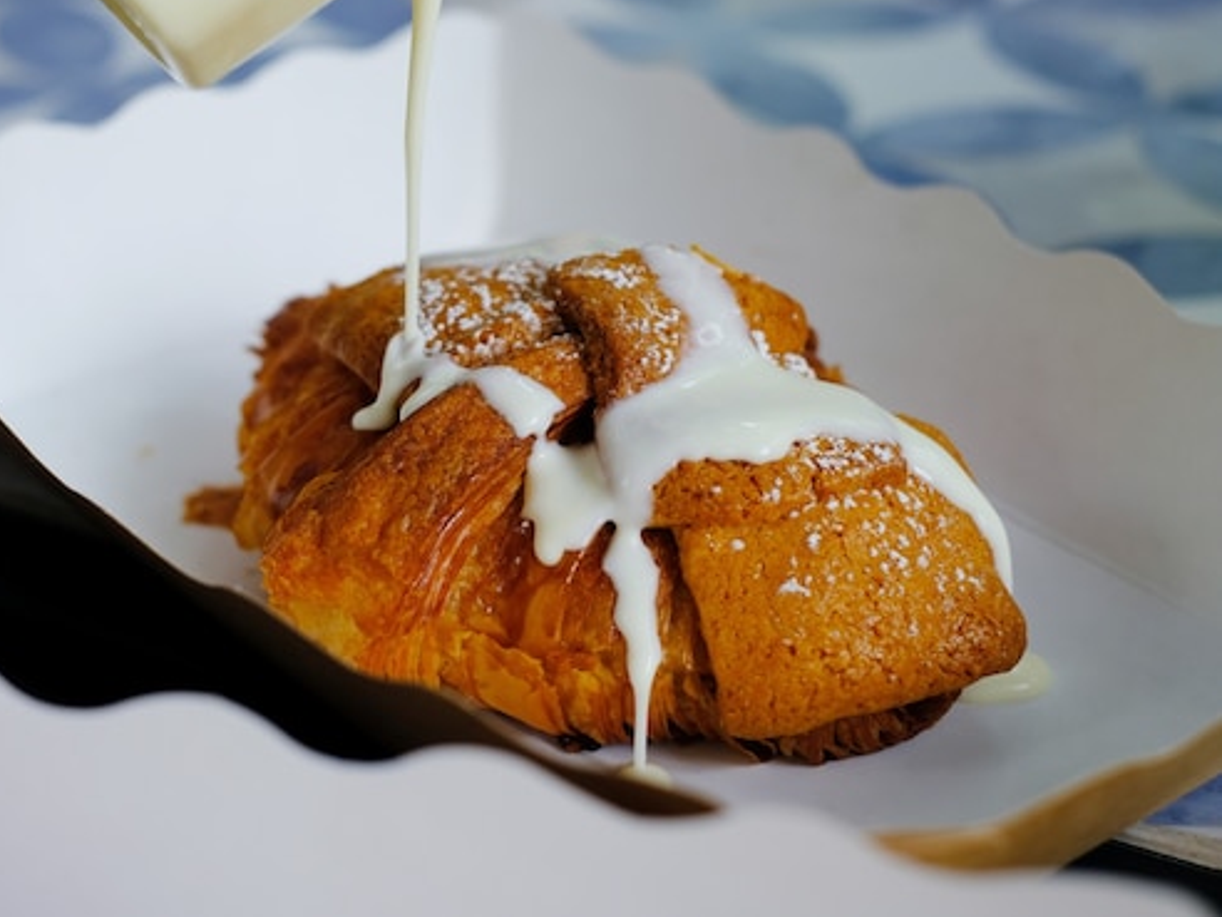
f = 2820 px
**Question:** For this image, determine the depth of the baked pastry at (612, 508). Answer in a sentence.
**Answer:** The distance between the lens and the baked pastry at (612, 508) is 41.7 cm.

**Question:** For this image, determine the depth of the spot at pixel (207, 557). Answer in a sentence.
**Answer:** The distance between the lens and the spot at pixel (207, 557) is 47.2 cm.

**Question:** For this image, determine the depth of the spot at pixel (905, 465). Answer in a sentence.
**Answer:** The distance between the lens and the spot at pixel (905, 465) is 43.0 cm.

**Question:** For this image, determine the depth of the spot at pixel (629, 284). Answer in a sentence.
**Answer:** The distance between the lens and the spot at pixel (629, 284) is 44.2 cm.

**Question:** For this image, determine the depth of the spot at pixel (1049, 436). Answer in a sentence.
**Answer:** The distance between the lens and the spot at pixel (1049, 436) is 48.9 cm.

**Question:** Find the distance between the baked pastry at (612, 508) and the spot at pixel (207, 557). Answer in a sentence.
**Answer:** Measured in 3D, the distance from the baked pastry at (612, 508) to the spot at pixel (207, 557) is 8.5 cm.

